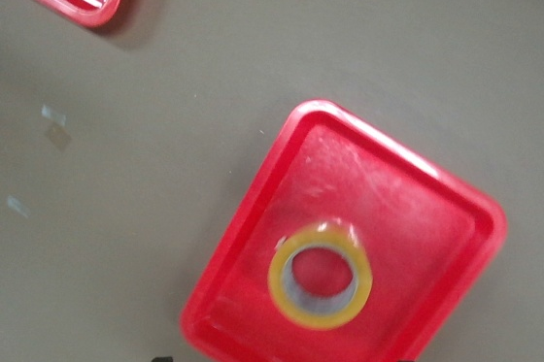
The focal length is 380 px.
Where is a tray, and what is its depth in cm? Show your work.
Location: (418, 221)
Opposite edges: (237, 209), (437, 330)
Size in the image = √((437 - 237)² + (330 - 209)²) = 234 px
Real size ≈ 26.3 cm
Depth = focal length × real size / size in the image = 380 × 26.3 / 234 = 42.7 cm
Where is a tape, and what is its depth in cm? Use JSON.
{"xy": [321, 312], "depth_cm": 42.1}
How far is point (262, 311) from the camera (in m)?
0.474
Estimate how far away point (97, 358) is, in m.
0.518
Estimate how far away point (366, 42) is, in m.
0.400
